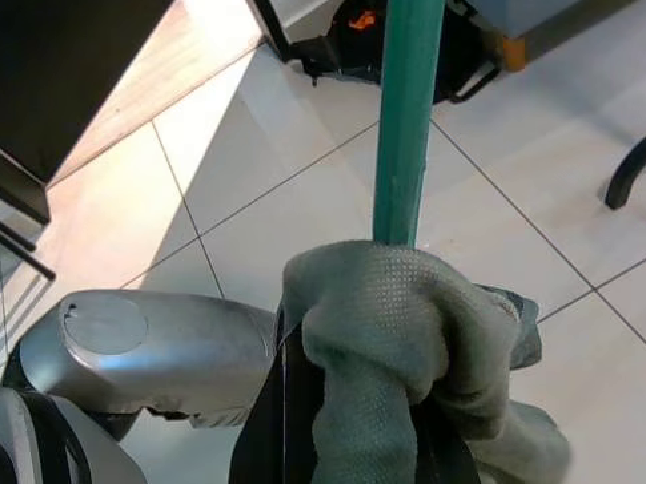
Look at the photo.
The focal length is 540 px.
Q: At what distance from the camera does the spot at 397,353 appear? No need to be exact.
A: approx. 7 cm
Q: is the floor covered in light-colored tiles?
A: yes, most of the floor is light tiles with dark lines between them.
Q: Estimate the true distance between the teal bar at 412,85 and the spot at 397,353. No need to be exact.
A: approx. 4 cm
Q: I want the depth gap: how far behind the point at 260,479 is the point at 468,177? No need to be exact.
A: approx. 99 cm
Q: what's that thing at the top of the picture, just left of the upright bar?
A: it looks like part of a black bag or bundle with a bit of orange on it.
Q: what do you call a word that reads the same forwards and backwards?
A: it's called a palindrome.
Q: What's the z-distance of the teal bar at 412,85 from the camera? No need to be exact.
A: approx. 8 cm
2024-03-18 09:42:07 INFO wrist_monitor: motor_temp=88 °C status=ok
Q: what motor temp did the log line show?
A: the log shows a motor temp of 88 °c.
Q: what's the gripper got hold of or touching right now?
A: it's touching a grayish-green textured cloth that's bunched up in front of it.
